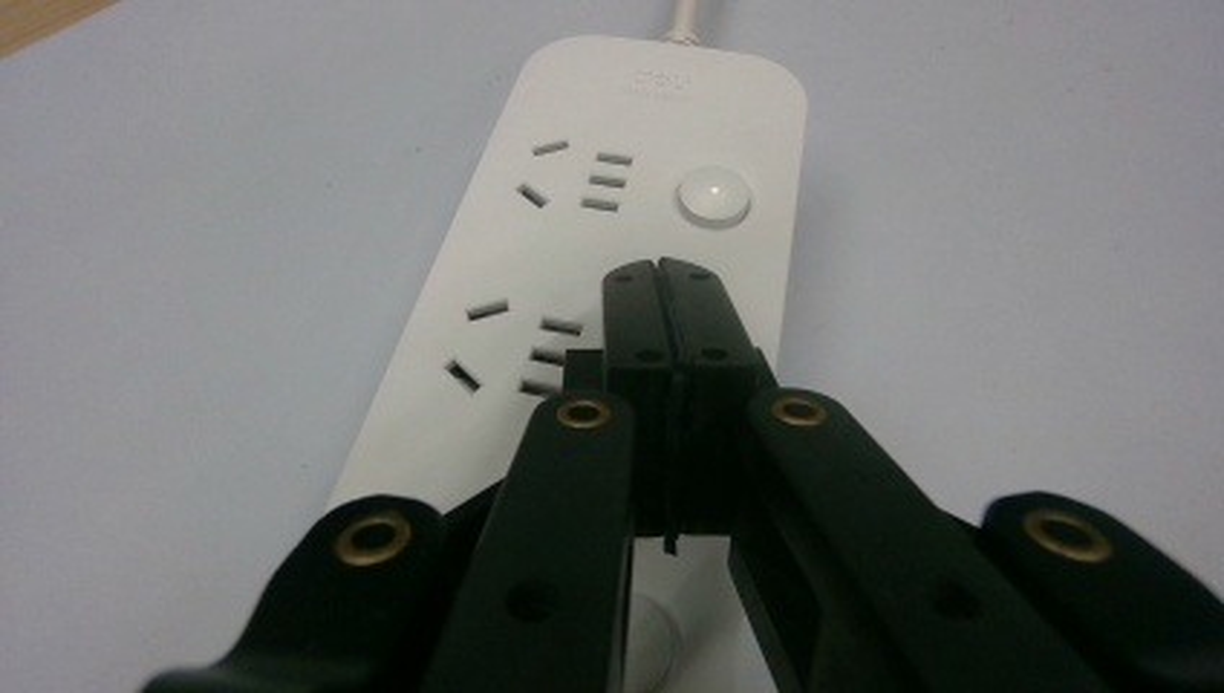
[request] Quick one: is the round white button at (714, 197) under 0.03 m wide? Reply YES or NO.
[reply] YES
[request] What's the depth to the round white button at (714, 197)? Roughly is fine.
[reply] Maybe 0.13 m.
